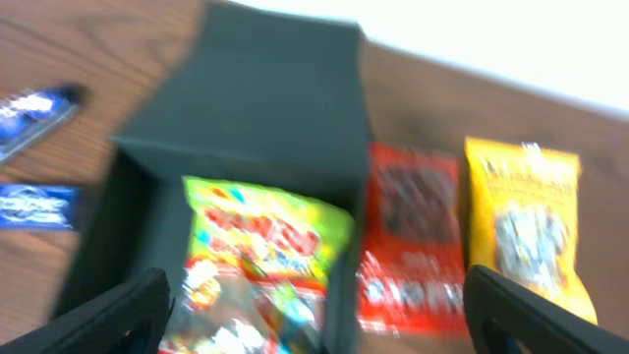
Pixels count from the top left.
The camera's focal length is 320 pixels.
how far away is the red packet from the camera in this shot The camera sees the red packet at a depth of 10.8 inches.
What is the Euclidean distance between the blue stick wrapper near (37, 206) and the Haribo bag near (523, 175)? The distance from the blue stick wrapper near (37, 206) to the Haribo bag near (523, 175) is 17.8 inches.
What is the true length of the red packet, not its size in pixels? Measured along its longest side, the red packet is about 6.5 inches.
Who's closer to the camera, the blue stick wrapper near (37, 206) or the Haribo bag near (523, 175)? Measured from the camera, the closer of the blue stick wrapper near (37, 206) and the Haribo bag near (523, 175) is the blue stick wrapper.
